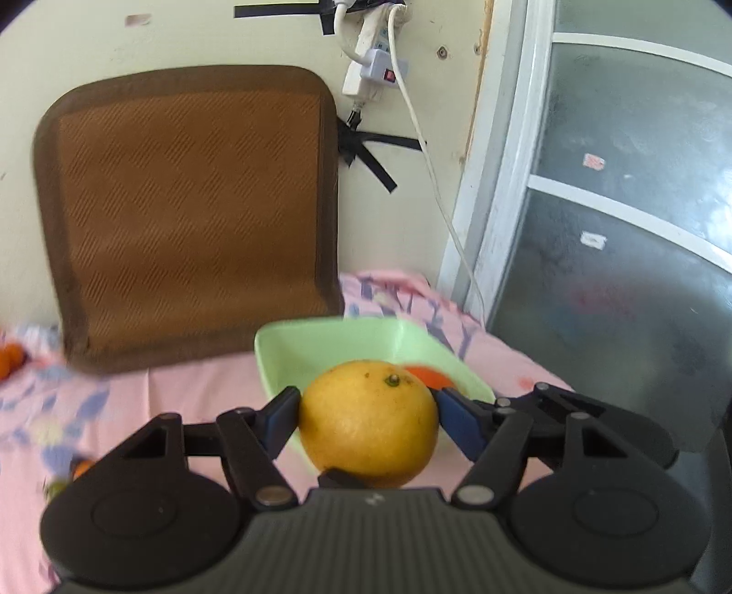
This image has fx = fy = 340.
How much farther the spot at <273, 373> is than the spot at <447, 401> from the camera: one hundred sixty millimetres.
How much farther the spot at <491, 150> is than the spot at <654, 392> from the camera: one hundred sixty-two millimetres.
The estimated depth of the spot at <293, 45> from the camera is three hundred fifteen millimetres.
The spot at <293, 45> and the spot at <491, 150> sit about three hundred seventy-two millimetres from each other.
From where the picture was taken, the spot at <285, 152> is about three hundred sixty-six millimetres away.
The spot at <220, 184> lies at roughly three hundred forty-four millimetres from the camera.
